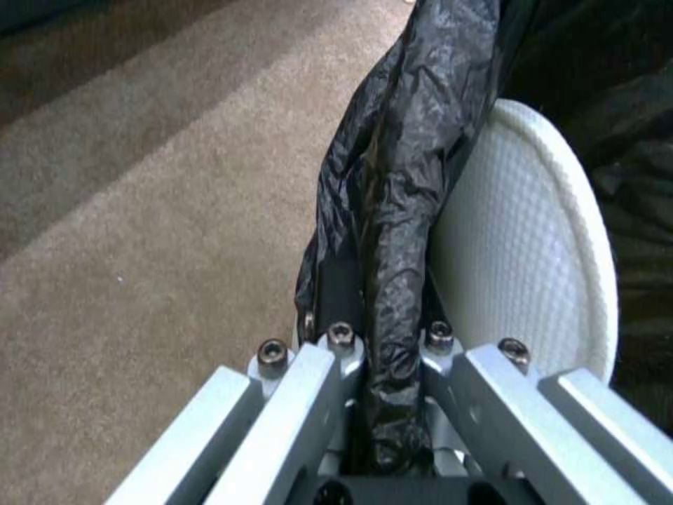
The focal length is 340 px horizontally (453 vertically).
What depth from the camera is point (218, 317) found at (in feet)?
1.338

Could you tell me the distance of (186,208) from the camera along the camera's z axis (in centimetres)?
44.5

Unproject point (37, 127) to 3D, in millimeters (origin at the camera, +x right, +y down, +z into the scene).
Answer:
(-372, -116, 422)

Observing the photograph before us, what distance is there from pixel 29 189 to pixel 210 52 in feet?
0.959

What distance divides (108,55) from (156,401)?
0.385m

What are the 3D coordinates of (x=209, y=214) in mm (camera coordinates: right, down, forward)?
(-168, -37, 453)

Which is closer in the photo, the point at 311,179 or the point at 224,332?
the point at 224,332

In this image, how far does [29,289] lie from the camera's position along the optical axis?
357mm

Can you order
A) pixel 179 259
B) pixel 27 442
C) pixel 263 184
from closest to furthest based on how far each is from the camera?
pixel 27 442, pixel 179 259, pixel 263 184

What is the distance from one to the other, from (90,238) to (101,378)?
12.7 centimetres

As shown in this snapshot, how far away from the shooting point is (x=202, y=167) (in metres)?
0.476

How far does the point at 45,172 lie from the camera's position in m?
0.406

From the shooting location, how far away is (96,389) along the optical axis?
344 millimetres

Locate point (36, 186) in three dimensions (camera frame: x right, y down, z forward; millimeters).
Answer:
(-351, -57, 396)

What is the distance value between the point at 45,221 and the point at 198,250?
0.164m

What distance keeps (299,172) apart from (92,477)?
369 mm

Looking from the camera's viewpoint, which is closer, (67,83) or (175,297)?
(175,297)

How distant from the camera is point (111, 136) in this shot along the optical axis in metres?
0.449

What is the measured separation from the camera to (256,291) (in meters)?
0.435

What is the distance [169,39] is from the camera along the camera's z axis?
0.539m

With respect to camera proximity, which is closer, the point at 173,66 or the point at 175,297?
the point at 175,297

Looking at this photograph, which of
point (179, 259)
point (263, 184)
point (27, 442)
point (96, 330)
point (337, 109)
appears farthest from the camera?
point (337, 109)

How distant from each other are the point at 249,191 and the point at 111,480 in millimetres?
294
